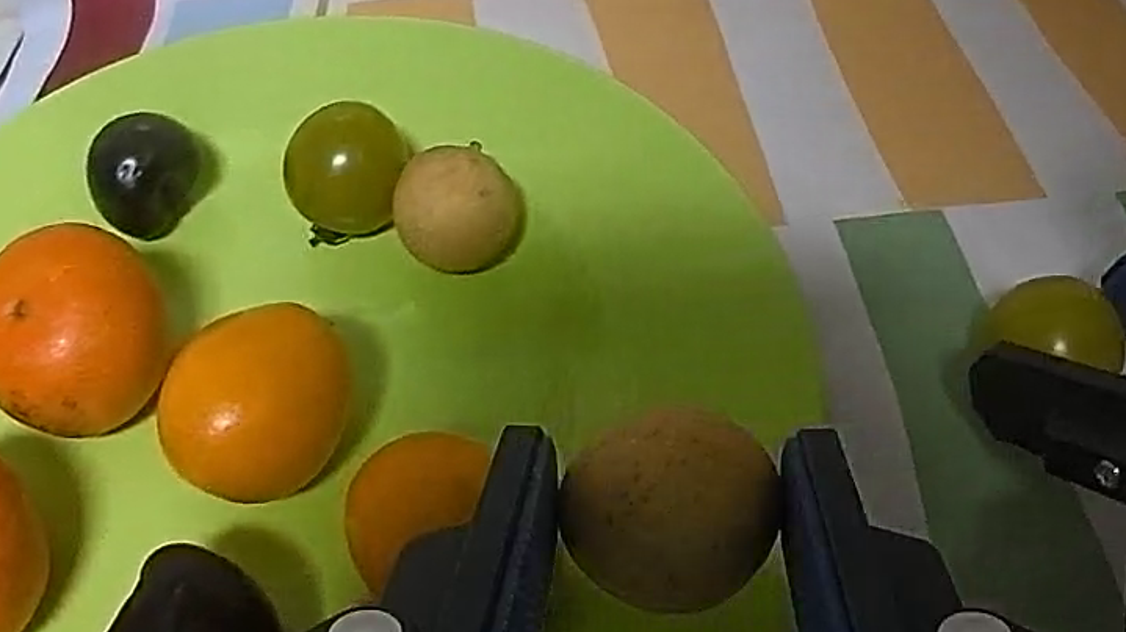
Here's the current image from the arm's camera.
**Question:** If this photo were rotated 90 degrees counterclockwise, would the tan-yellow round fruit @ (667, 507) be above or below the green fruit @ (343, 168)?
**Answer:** Above

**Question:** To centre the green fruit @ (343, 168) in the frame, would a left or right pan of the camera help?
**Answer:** Left

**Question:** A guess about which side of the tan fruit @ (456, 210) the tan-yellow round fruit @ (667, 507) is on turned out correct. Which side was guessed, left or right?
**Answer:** Right

